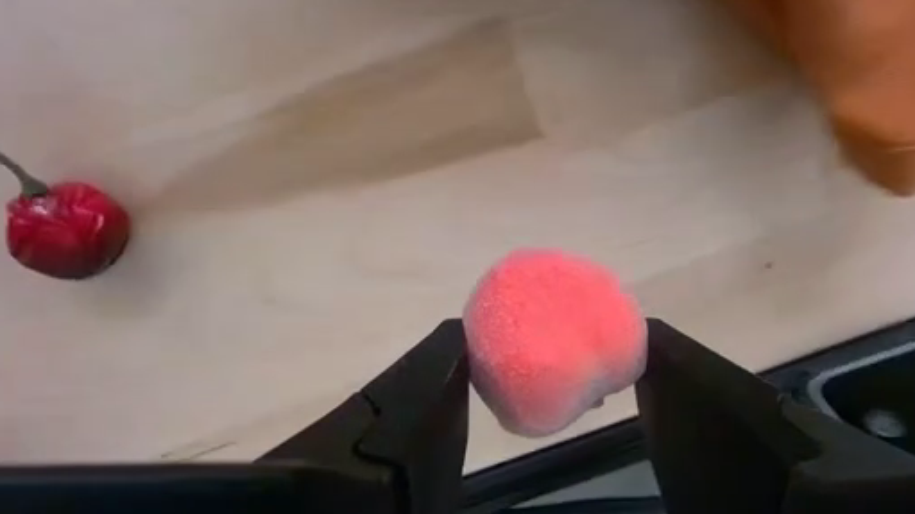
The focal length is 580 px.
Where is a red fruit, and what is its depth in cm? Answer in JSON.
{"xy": [68, 224], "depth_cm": 12.7}
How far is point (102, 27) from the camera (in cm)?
12.4
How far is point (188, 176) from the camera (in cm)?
14.2
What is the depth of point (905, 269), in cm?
18.2
